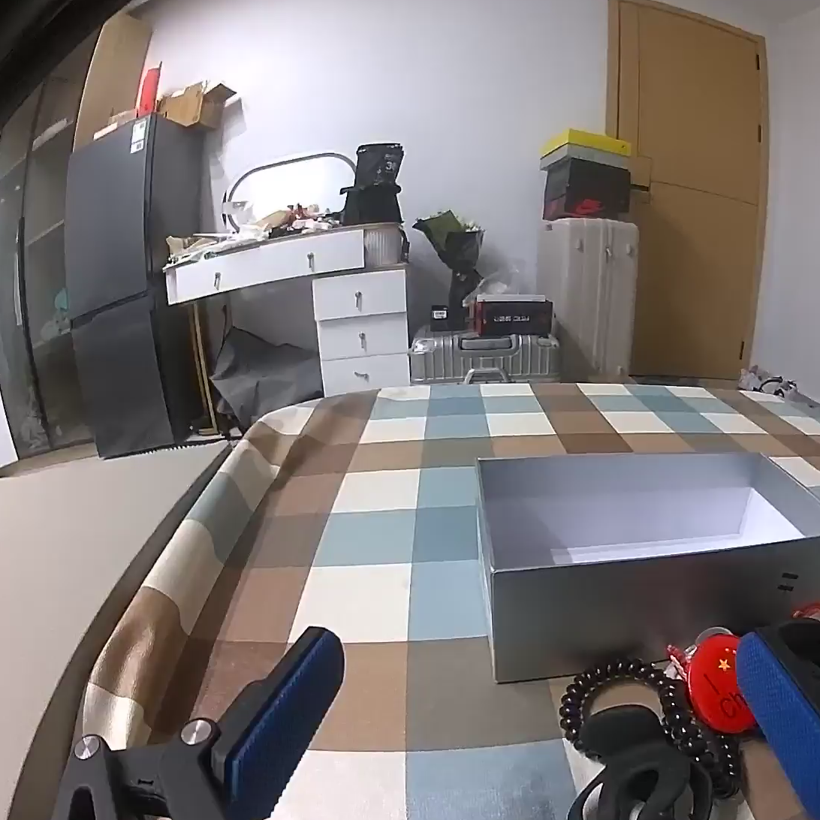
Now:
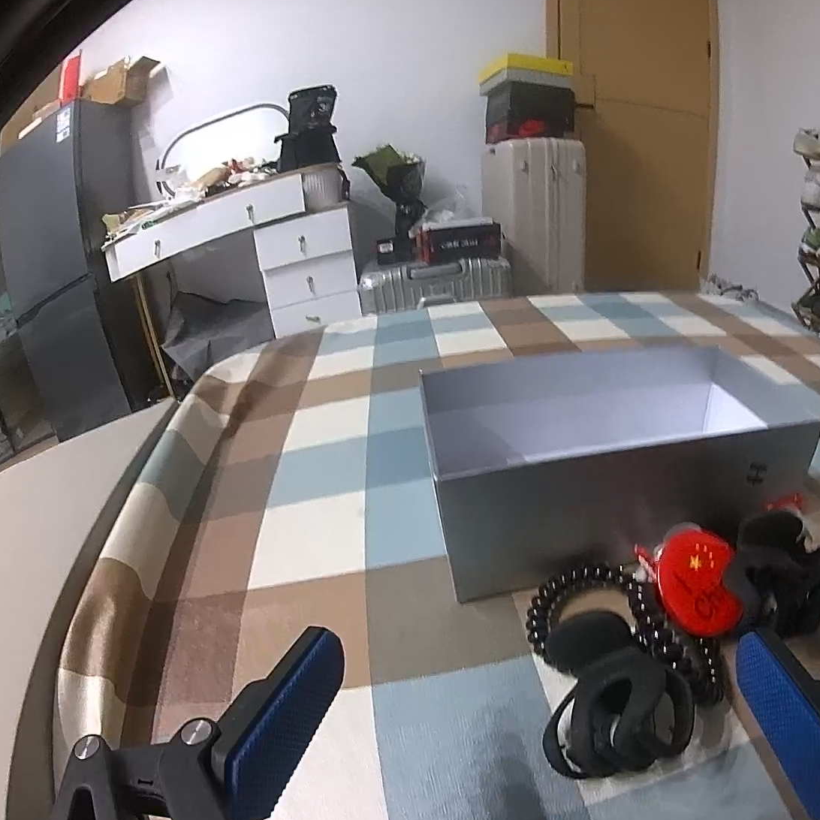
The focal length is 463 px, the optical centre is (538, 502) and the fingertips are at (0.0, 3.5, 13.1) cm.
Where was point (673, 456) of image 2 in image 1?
[711, 563]
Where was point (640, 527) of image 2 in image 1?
[675, 628]
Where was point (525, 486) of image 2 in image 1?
[572, 584]
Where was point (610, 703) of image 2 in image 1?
[637, 790]
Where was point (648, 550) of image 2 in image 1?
[680, 649]
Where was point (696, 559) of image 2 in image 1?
[725, 661]
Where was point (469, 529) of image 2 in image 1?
[516, 619]
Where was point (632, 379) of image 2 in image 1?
[676, 482]
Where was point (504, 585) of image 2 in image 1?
[542, 672]
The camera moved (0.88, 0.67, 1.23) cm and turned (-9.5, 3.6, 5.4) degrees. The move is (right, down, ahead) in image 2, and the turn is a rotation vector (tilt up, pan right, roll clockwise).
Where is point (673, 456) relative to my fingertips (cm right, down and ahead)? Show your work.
Same point in image 1: (711, 563)
Lens distortion: too large to triangulate
Depth ≈ 17.4 cm
Right of the camera ≈ 5.3 cm
Down from the camera ≈ -1.8 cm
From the fingertips = (right, down, depth) - fingertips = (5.3, -1.8, 17.4) - (0.0, 3.5, 13.1) = (5.3, -5.3, 4.3) cm
Between the fingers? no
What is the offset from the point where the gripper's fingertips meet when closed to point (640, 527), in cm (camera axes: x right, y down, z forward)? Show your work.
Same point in image 1: (675, 628)
Lens distortion: small
Without the rotation = (675, 628) rotated by (9.5, -3.6, -5.4) degrees = (648, 536)
Shift in y = 536 - 527 = 9 px, too small to triangulate
Depth ≈ 19.2 cm
Right of the camera = (x - centre x) × depth / focal length = (640 - 538) × 19.2 / 463 = 4.2 cm
Down from the camera = (y - centre y) × depth / focal length = (527 - 502) × 19.2 / 463 = 1.0 cm
From the fingertips = (right, down, depth) - fingertips = (4.2, 1.0, 19.2) - (0.0, 3.5, 13.1) = (4.2, -2.5, 6.1) cm
Between the fingers? no
